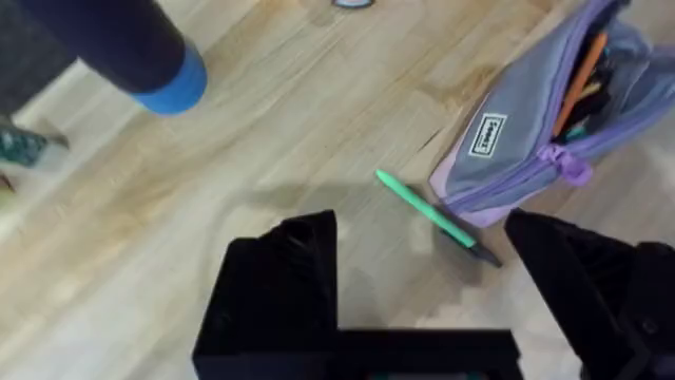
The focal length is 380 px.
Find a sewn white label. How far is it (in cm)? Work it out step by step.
Location: (493, 120)
Edges: (479, 156), (496, 114)
Apparent size = sqrt((496 - 479)^2 + (156 - 114)^2) = 45 px
Real size: about 3.9 cm
Depth = focal length * real size / apparent size = 380 * 3.9 / 45 = 32.9 cm
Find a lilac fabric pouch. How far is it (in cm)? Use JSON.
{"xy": [504, 162], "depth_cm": 30.1}
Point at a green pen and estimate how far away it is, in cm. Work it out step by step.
Location: (402, 190)
Edges: (377, 170), (498, 266)
Apparent size = sqrt((498 - 377)^2 + (266 - 170)^2) = 154 px
Real size: about 14.5 cm
Depth = focal length * real size / apparent size = 380 * 14.5 / 154 = 35.8 cm
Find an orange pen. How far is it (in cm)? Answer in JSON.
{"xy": [594, 54], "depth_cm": 34.5}
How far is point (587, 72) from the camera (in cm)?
34.3
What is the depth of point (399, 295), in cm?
36.1
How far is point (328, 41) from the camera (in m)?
0.394
